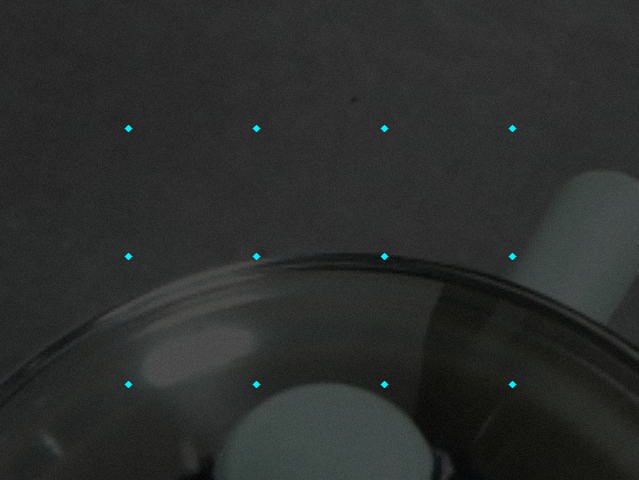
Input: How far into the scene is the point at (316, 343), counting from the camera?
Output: Close to 0.193 m.
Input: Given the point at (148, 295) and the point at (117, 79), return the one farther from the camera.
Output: The point at (117, 79), by depth.
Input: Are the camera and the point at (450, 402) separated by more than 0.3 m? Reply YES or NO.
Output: NO
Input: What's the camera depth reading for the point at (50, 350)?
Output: The camera is 0.179 m from the point at (50, 350).
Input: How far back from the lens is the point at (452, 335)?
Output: Around 0.189 m.
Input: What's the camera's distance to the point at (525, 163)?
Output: Roughly 0.437 m.
